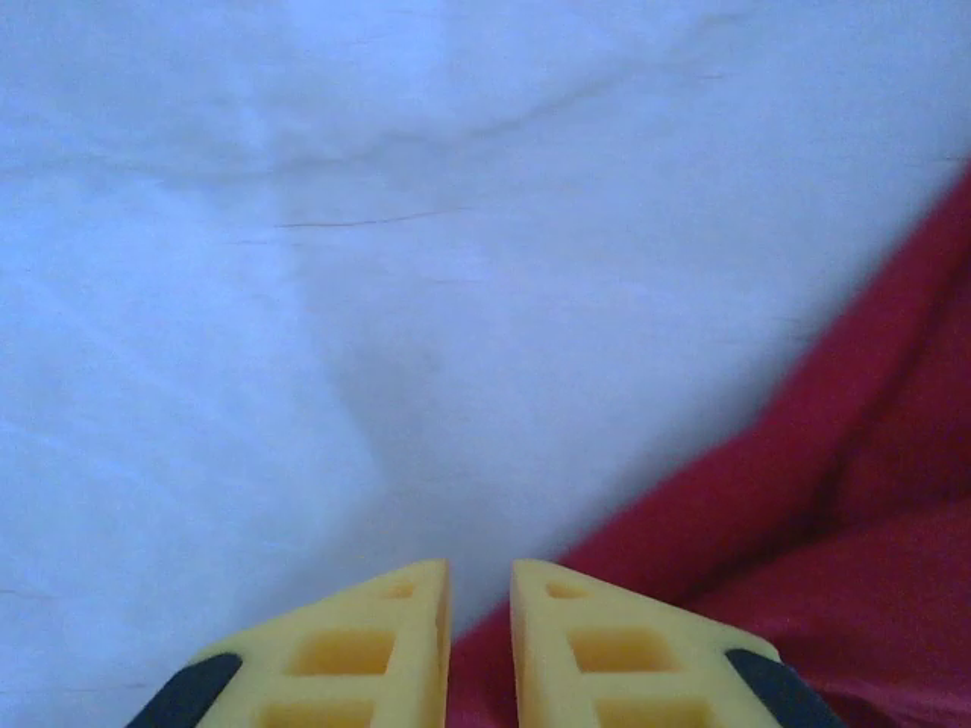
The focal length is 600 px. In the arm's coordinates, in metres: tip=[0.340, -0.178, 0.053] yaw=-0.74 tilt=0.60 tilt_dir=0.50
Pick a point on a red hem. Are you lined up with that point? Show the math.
Red hem: at (820, 501)
Going straight down, the gripper lands at: (448, 552)
Error right in the image: about 0.075 m
Error up in the image: about 0.010 m
Image right, in the arm's axes = (cos(yaw), sin(yaw)) = (cos(-0.74), sin(-0.74)) = (0.738, -0.674)
Image up, in the arm's axes = (-sin(yaw), cos(yaw)) = (0.674, 0.738)
Move = error right * image right + error up * image up = 0.075 * (0.738, -0.674) + 0.010 * (0.674, 0.738) = (0.062, -0.043) m
Goal = tip + move = (0.340, -0.178) + (0.062, -0.043) = (0.402, -0.221) m
Length of the move = sqrt(0.062^2 + (-0.043)^2) = 0.075 m
Lined up (within 0.02 m)? 0.075 >= 0.02, so no
